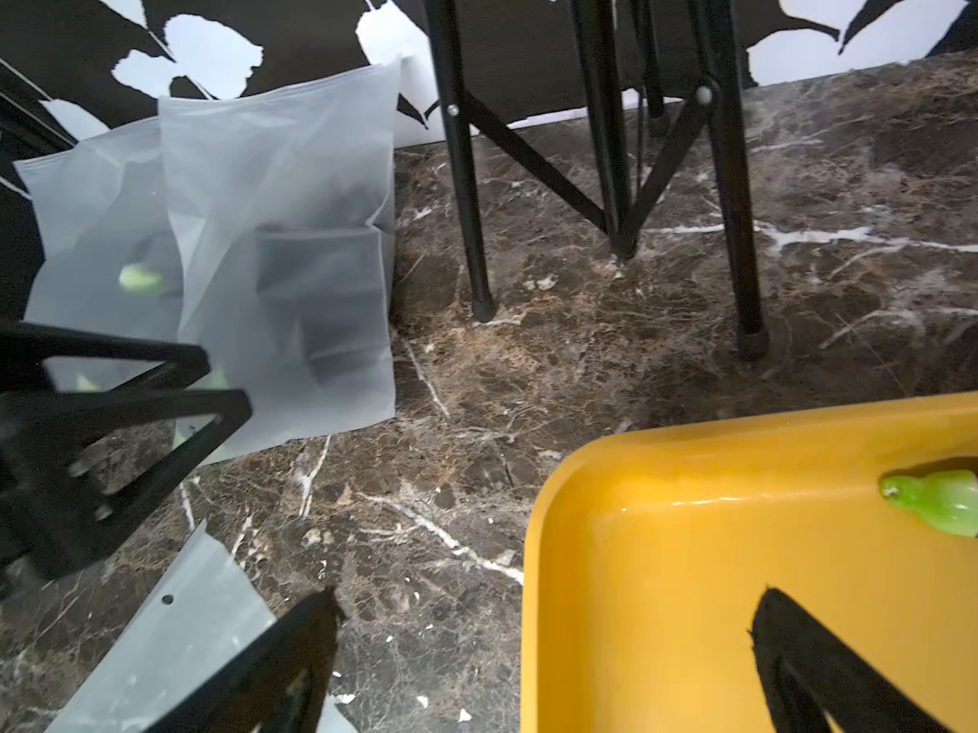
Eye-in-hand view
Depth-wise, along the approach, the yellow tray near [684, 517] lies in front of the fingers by 120 mm.
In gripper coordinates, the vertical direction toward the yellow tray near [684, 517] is down.
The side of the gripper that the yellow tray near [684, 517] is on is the right.
